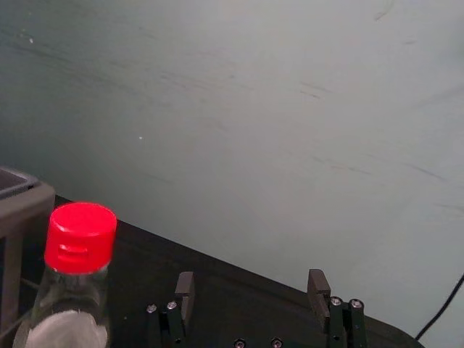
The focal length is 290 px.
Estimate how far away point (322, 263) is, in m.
0.71
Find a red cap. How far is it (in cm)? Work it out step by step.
Position in the image: (83, 226)
Edges: (75, 273), (85, 202)
Size in the image = √((85 - 75)² + (273 - 202)²) = 72 px
Physical size ≈ 3.4 cm
Distance = focal length · physical size / size in the image = 290 · 3.4 / 72 = 13.7 cm
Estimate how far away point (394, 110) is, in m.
0.58
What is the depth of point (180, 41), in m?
0.62
